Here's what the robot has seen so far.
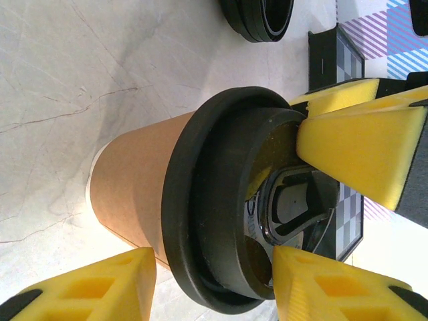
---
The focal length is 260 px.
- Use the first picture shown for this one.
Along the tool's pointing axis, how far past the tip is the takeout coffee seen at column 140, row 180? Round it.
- 0.02 m
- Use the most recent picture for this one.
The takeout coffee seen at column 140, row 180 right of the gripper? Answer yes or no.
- no
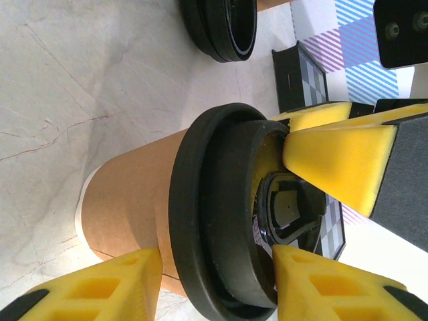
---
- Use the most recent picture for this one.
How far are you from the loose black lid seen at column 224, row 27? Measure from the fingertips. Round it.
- 0.18 m
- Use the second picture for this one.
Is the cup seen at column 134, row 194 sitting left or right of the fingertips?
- left
